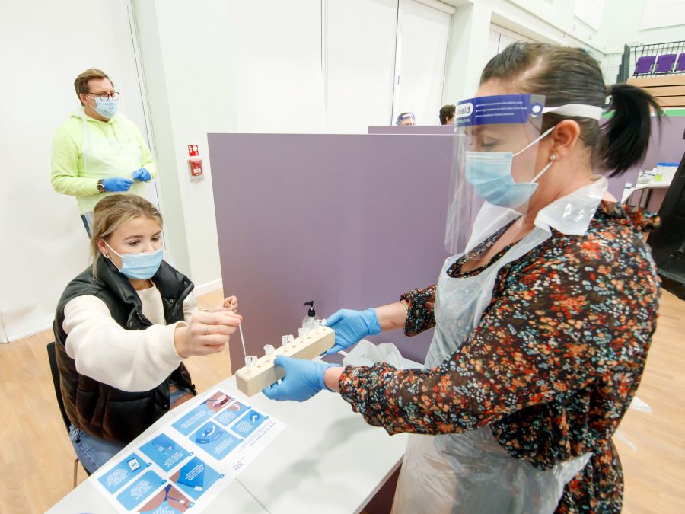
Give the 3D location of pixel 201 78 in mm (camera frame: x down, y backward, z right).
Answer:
(-1290, -2637, -1017)

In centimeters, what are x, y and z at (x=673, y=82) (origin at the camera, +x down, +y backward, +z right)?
(-221, -454, 420)

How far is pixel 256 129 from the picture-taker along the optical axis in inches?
125

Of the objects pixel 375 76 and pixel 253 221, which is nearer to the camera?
pixel 253 221

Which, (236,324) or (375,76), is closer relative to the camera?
(236,324)

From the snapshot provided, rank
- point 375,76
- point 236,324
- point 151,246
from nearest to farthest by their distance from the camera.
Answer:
point 236,324, point 151,246, point 375,76

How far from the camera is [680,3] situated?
6.84 meters

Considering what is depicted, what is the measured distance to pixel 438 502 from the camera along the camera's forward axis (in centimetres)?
79

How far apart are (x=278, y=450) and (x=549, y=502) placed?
574 millimetres

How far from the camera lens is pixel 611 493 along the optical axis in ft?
2.27

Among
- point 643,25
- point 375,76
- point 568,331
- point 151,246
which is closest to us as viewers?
point 568,331

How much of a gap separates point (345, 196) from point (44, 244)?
2.32m

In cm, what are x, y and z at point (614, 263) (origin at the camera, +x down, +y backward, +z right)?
(1, -51, 38)

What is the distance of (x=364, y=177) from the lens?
1153 mm

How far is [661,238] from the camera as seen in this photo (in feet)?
11.0

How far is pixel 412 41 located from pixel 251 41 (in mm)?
2206

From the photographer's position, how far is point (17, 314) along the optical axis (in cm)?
239

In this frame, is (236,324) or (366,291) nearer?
(236,324)

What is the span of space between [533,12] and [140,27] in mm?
5565

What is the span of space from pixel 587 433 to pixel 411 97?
4.71 metres

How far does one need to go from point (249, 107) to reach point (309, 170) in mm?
2157

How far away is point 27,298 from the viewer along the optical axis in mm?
2415

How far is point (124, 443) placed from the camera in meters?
1.06
